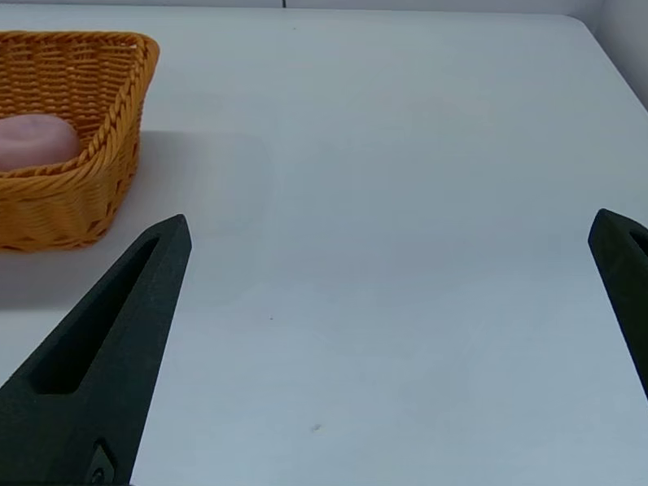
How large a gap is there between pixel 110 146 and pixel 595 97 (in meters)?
0.423

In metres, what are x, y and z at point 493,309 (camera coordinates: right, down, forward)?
(0.103, 0.040, 0.314)

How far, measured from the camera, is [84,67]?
1.379 feet

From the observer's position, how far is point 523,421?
10.36 inches

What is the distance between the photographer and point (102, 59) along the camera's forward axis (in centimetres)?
41.6

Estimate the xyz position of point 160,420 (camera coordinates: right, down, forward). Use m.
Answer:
(-0.085, 0.092, 0.274)

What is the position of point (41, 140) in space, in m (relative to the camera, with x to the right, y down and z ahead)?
(-0.196, -0.071, 0.370)

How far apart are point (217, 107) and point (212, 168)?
0.094m

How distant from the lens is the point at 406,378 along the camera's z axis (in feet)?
0.932

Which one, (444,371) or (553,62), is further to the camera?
(553,62)

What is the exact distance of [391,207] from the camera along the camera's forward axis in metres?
0.385

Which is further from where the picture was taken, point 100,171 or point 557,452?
point 100,171

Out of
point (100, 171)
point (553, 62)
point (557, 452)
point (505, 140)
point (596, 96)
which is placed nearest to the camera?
point (557, 452)

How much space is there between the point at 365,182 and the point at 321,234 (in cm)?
6.6

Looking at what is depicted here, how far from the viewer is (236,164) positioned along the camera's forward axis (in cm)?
42.9

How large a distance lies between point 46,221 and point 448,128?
319mm

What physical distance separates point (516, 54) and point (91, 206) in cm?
44.6

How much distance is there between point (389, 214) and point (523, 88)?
228 mm

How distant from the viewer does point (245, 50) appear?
0.580 meters

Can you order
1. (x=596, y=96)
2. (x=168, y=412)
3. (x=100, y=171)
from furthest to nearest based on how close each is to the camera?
(x=596, y=96)
(x=100, y=171)
(x=168, y=412)

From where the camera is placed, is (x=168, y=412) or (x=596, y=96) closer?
(x=168, y=412)

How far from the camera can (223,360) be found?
0.298 metres

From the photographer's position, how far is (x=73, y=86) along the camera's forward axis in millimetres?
429
